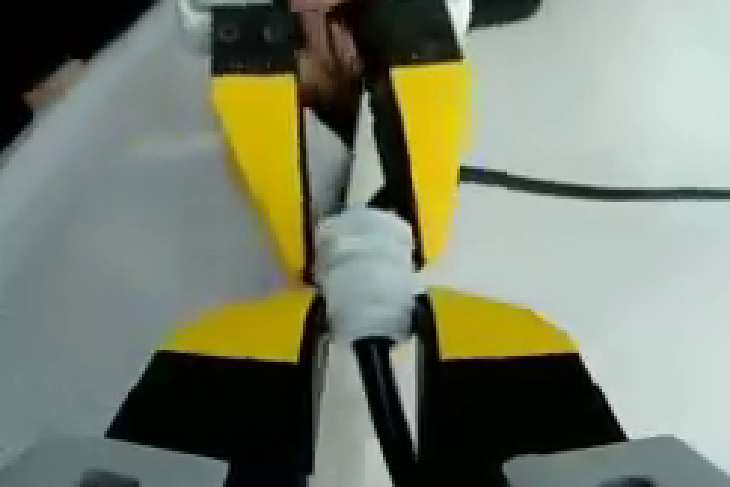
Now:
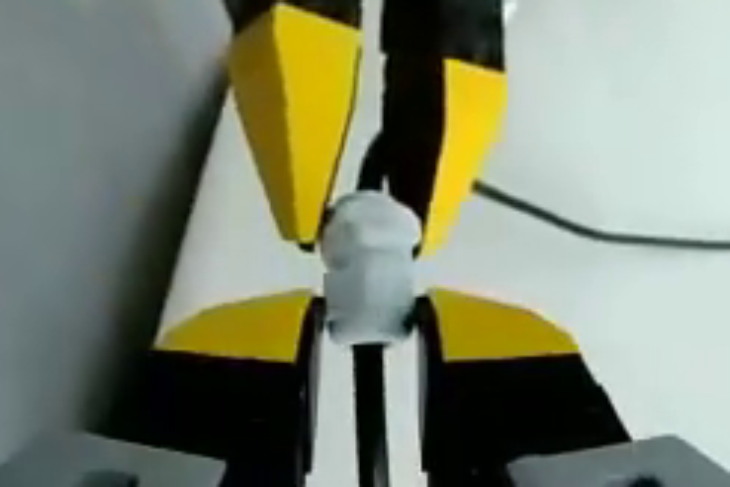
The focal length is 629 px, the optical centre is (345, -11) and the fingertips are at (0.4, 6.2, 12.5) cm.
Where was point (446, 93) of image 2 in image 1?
[399, 99]
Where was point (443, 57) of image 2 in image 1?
[390, 69]
